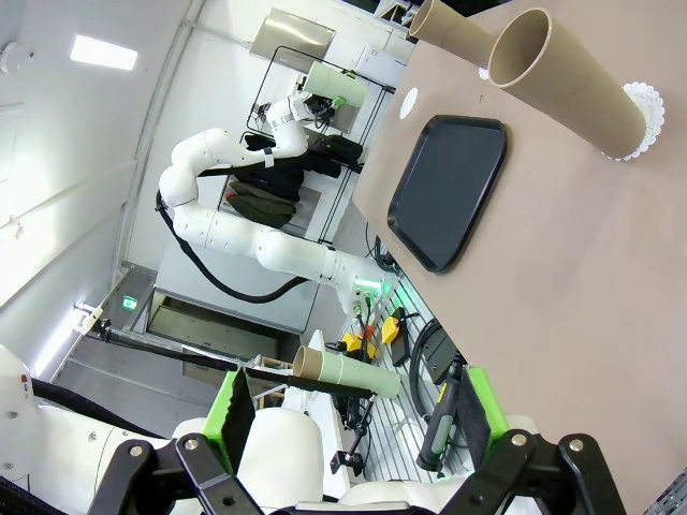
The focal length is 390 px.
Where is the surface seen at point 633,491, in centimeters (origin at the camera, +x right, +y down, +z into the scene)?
(22.9, 17.8, 20.8)

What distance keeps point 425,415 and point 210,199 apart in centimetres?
413.9

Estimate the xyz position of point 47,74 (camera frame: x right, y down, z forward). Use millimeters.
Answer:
(-2027, -1315, 1836)

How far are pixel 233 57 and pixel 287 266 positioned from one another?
3.783m

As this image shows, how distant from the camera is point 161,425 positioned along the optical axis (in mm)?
3020

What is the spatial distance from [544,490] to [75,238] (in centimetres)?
384.2

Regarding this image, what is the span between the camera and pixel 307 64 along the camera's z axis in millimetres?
3905

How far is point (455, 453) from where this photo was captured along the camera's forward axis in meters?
0.623

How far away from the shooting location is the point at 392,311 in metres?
1.052

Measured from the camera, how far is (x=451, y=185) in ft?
2.123

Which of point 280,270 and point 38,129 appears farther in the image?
point 38,129

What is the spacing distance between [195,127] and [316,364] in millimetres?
4055

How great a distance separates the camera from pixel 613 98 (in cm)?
26.7

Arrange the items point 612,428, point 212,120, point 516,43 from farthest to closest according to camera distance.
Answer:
point 212,120 → point 516,43 → point 612,428

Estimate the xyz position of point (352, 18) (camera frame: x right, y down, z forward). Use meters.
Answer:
(0.078, -2.797, 3.750)

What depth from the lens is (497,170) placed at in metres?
0.521

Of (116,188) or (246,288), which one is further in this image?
(246,288)

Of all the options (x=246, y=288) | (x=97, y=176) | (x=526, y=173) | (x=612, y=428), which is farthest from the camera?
(x=246, y=288)

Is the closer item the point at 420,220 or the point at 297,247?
the point at 420,220

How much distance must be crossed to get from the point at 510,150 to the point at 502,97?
4.76 inches

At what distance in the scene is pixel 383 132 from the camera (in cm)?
112.9

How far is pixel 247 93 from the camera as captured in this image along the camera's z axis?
3.974 m

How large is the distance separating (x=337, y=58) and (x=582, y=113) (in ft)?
13.971
